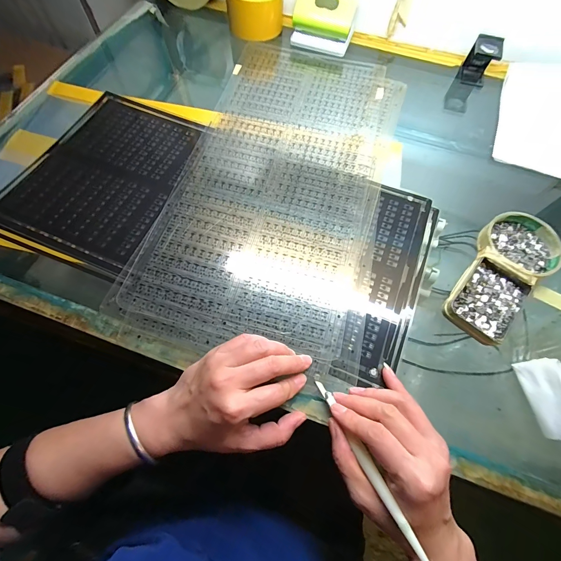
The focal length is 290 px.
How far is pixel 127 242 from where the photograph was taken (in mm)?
339

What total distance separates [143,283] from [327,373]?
217 millimetres

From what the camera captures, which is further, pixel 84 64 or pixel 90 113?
pixel 84 64

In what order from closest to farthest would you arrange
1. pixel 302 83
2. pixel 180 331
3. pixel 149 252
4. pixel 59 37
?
1. pixel 180 331
2. pixel 149 252
3. pixel 302 83
4. pixel 59 37

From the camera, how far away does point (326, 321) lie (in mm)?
304

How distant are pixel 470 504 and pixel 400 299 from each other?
163.6 cm

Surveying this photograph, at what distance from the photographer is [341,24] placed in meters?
0.480

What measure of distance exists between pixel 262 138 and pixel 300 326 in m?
0.279

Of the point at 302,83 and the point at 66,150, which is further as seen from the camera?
the point at 302,83

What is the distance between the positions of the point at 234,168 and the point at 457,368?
0.469m

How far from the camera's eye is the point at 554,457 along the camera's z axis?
1.363 ft

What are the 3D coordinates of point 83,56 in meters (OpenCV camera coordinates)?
(-0.333, -0.378, 0.488)

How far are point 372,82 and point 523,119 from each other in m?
0.259

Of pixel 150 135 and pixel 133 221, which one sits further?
pixel 150 135

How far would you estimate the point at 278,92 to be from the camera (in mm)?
461

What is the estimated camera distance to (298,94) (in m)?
0.460

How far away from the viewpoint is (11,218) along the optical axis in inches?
13.69

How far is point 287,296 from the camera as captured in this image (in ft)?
1.033

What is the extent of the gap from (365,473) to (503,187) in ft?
2.210

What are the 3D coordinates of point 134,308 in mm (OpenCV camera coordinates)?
(-154, 30, 306)

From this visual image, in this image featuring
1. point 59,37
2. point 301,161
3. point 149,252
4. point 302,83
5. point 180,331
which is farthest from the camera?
point 59,37

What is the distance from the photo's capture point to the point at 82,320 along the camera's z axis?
307mm

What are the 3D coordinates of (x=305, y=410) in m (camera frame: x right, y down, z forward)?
(0.024, 0.125, 0.276)
